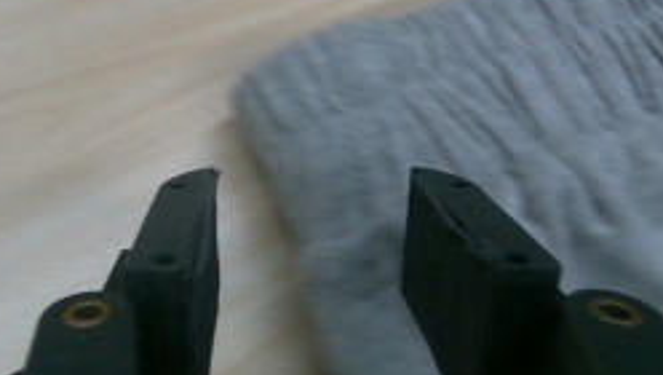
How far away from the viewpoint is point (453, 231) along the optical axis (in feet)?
0.279

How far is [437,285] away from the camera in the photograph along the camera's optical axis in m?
0.091

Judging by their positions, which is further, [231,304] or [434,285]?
[231,304]

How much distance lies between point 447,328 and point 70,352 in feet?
0.171

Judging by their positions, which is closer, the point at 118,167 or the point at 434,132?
the point at 118,167

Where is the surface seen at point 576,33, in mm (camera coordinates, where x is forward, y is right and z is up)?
(196, 78, 50)

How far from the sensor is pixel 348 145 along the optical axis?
0.144m

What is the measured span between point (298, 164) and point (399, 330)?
0.141ft

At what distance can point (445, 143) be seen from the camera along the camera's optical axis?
161 mm

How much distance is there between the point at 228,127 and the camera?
14.7cm

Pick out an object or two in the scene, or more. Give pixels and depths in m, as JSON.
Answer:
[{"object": "shorts", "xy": [570, 121], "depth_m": 0.182}]

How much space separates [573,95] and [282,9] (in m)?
0.093

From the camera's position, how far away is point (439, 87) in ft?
0.560

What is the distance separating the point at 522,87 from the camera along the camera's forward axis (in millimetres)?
179

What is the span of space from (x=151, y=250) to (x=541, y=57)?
151mm

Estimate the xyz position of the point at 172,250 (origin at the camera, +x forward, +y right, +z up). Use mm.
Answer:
(75, -21, -8)

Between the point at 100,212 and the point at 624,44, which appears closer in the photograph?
the point at 100,212

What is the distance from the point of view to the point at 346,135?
14.5 cm
